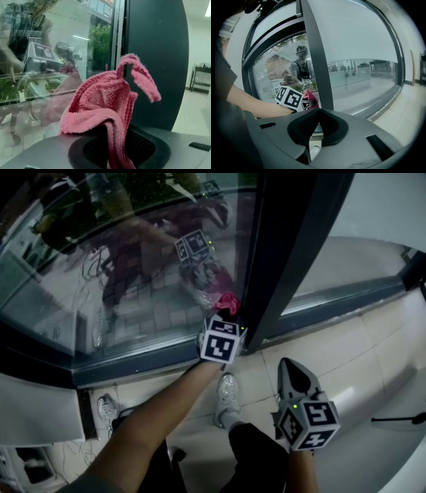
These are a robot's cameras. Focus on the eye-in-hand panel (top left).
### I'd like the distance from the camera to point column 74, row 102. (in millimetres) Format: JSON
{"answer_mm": 88}

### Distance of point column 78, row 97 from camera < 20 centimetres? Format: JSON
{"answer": true}

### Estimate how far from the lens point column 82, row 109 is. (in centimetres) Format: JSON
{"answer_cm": 8.6}

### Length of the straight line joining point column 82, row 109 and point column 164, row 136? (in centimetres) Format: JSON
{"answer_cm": 8.6}

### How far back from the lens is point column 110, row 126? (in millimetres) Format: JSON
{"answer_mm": 74}

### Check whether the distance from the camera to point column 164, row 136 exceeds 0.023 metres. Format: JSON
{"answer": true}

